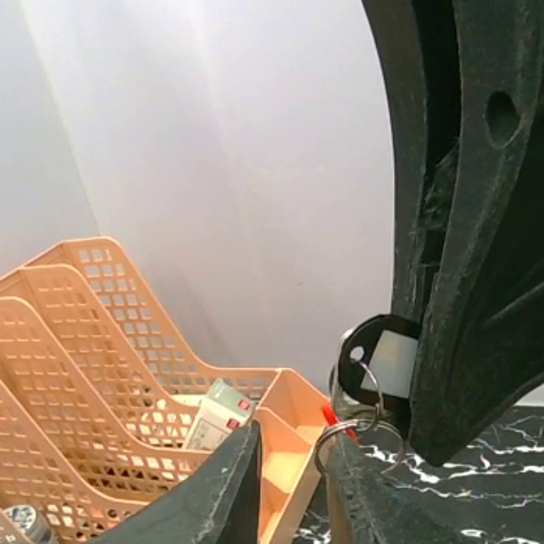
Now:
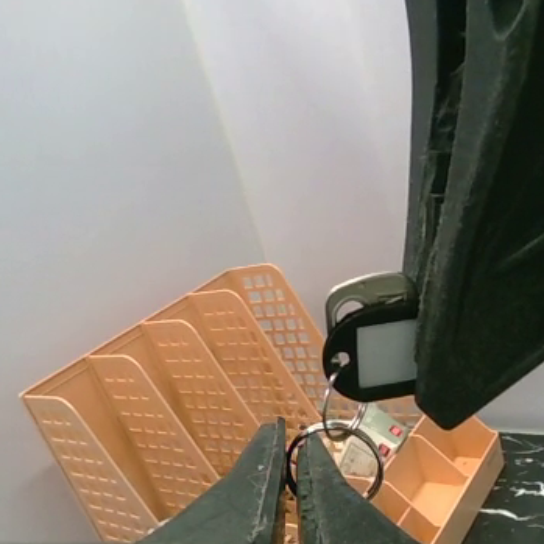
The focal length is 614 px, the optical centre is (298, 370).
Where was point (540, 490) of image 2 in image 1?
[373, 452]
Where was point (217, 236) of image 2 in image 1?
[47, 204]
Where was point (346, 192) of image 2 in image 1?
[186, 166]
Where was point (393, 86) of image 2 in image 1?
[234, 64]
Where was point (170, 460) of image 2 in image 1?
[10, 447]
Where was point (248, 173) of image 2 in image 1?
[79, 139]
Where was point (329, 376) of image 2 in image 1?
moved
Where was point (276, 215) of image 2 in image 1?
[111, 185]
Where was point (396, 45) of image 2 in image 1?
[238, 23]
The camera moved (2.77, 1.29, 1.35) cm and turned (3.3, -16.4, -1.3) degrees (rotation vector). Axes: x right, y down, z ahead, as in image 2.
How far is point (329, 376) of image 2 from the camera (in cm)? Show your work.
Same point in image 1: it moved, so can't triangulate
Depth by eye ≈ 13.1 cm
